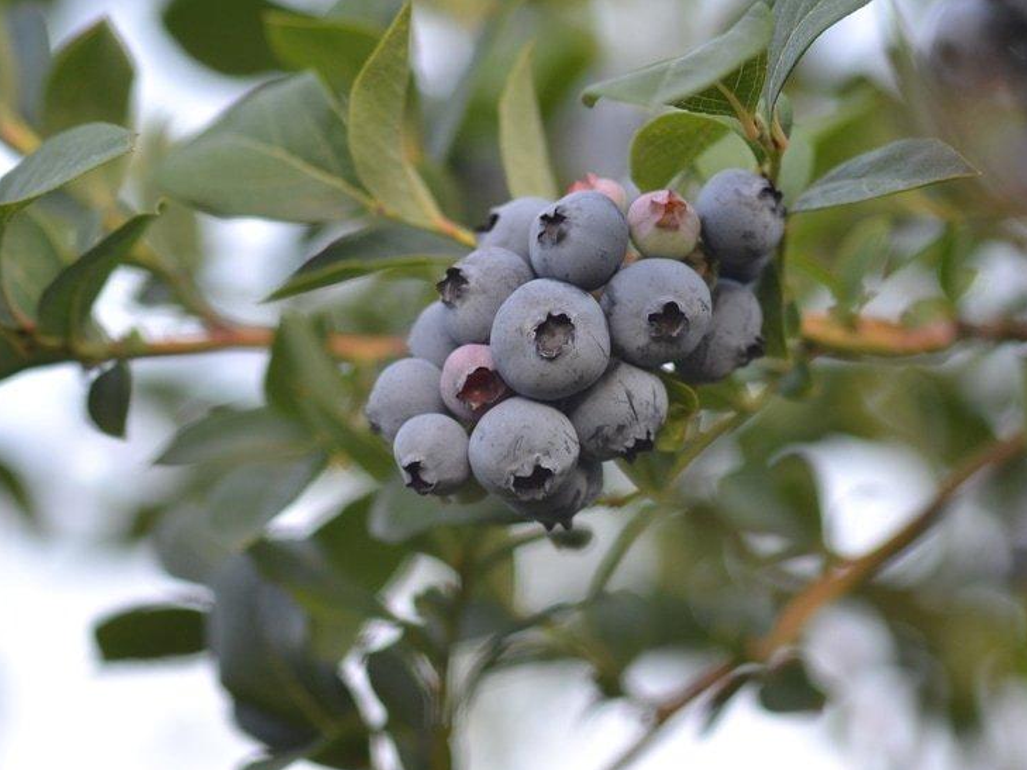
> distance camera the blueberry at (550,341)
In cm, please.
I'd say 29.3 cm.
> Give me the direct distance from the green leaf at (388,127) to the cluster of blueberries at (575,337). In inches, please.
It's about 2.5 in.
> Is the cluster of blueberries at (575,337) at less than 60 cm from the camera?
Yes.
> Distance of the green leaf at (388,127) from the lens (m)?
The green leaf at (388,127) sits about 0.342 m away.
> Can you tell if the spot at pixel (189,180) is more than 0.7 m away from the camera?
No.
